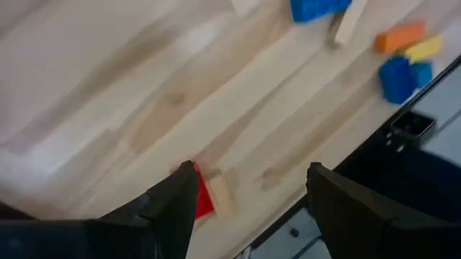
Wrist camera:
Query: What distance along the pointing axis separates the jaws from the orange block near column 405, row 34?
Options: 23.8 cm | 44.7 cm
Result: 23.8 cm
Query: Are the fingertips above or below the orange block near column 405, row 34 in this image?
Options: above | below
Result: below
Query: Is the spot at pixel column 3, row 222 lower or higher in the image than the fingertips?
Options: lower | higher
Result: lower
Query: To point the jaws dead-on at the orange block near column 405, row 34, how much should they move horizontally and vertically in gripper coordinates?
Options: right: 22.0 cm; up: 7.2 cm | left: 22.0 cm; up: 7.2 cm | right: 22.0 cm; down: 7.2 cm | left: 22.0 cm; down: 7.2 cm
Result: right: 22.0 cm; up: 7.2 cm
